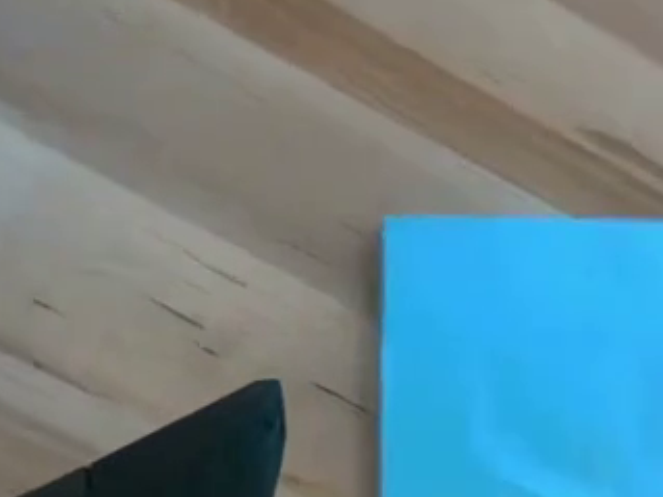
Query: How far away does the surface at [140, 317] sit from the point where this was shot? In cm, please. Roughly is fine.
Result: Estimated at 17 cm.
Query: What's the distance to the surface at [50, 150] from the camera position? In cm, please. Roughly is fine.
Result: Its depth is about 18 cm.
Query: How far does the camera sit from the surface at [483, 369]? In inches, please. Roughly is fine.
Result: Close to 6 in.
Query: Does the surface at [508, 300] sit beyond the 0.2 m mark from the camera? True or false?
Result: False
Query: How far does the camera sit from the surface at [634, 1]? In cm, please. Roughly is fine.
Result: It's about 16 cm away.
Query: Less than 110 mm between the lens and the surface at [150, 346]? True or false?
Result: False
